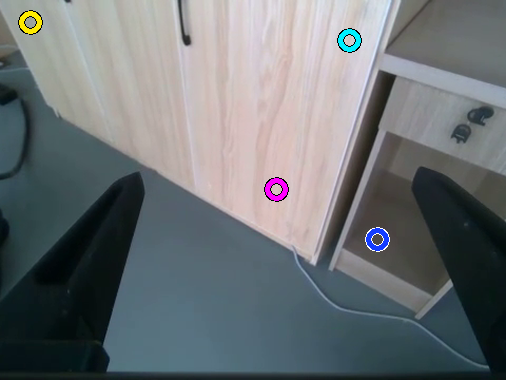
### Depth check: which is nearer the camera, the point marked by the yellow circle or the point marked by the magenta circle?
Should be the point marked by the magenta circle.

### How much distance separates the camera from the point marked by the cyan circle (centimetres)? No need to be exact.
I'd estimate 57 centimetres.

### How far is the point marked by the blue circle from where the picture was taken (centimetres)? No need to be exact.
97 centimetres, roughly.

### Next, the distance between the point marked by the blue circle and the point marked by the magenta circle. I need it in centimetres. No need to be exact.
About 33 centimetres.

